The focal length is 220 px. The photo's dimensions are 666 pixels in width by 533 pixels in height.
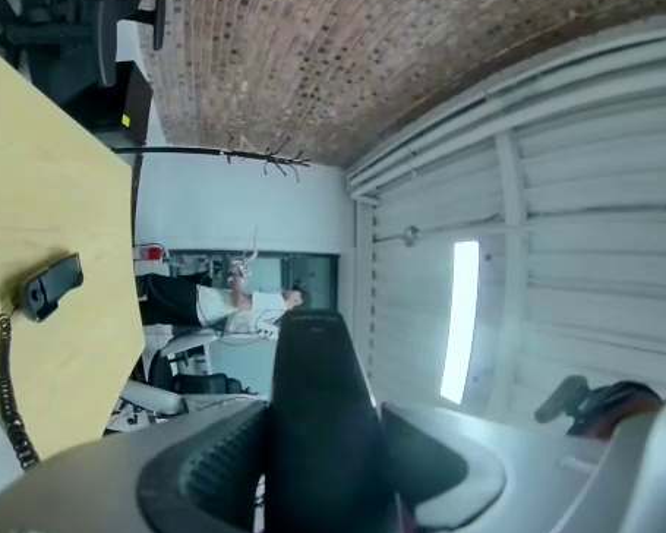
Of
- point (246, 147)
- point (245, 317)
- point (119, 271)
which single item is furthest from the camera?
point (246, 147)

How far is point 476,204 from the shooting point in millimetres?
1717

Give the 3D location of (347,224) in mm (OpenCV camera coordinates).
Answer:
(198, -567, 2993)

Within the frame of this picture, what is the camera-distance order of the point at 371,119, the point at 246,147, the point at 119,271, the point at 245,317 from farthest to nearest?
the point at 246,147
the point at 371,119
the point at 245,317
the point at 119,271

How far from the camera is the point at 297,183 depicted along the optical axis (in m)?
2.68

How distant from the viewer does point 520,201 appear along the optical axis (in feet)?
4.06

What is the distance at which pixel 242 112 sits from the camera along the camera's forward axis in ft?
5.56

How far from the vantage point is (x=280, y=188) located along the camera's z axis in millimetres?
2592

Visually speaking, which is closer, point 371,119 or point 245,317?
point 245,317

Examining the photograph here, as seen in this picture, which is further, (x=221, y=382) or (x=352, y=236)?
(x=352, y=236)

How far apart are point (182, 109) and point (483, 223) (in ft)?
8.88

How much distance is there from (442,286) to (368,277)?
112.2cm

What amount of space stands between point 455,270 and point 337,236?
1713mm

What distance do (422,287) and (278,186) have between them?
200.1cm

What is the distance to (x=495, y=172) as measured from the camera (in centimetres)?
155.2

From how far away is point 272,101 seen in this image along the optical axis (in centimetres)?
161.5

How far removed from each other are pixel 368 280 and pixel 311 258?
84.1cm

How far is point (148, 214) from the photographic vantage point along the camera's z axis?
195.5cm

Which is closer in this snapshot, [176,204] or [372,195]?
[176,204]

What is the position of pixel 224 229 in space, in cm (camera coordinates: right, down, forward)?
(-121.0, -44.3, 233.5)

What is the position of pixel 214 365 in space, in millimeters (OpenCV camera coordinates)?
(-1523, 1240, 2416)

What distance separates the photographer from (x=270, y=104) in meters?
1.65

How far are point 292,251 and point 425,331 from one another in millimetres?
1789
